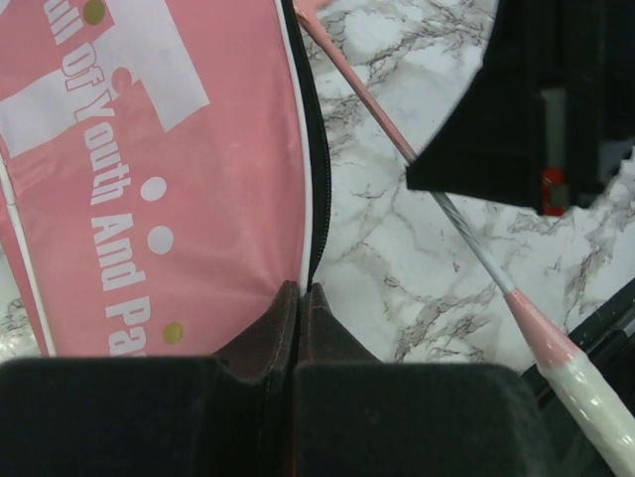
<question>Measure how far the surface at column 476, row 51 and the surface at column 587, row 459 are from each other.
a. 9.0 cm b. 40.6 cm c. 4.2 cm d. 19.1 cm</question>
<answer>b</answer>
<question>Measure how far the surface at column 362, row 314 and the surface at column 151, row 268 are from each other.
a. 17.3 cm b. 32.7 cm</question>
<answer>a</answer>
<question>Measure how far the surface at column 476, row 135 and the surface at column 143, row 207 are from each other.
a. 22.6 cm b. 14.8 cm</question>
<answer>b</answer>
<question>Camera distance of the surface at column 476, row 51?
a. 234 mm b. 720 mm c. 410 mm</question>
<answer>c</answer>
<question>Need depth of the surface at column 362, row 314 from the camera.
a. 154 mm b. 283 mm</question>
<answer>b</answer>
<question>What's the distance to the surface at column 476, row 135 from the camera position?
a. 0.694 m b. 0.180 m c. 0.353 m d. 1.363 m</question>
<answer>b</answer>
